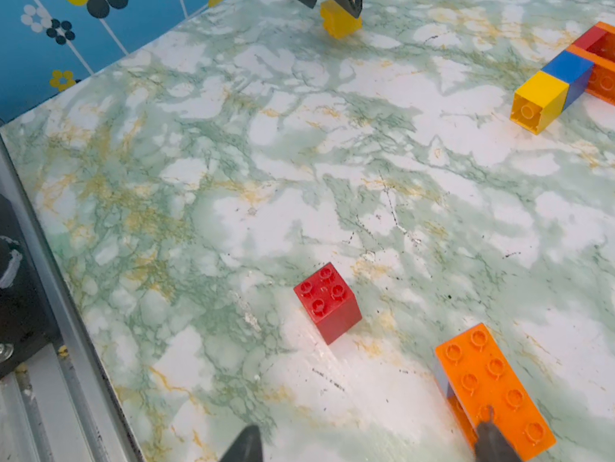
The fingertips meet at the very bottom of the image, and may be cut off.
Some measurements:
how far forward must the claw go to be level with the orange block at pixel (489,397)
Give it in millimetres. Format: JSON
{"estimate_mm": 87}
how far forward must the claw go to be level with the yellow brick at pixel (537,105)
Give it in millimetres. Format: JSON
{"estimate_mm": 313}
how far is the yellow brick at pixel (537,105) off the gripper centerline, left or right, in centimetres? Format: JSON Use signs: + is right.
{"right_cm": 15.7}
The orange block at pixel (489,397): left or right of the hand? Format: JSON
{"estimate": "right"}
